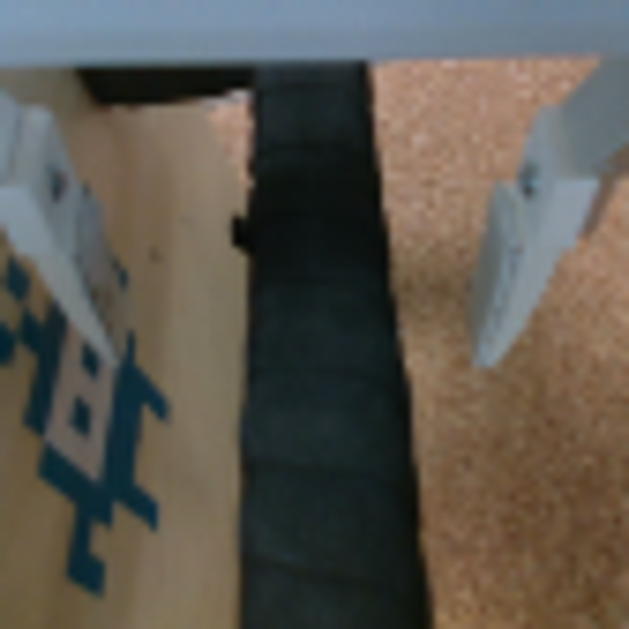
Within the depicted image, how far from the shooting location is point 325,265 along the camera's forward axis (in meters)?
0.154
